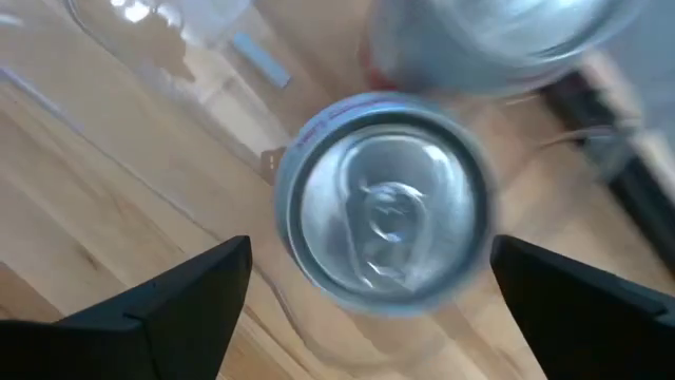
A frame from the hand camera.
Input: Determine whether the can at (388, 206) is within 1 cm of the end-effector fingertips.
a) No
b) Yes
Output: a
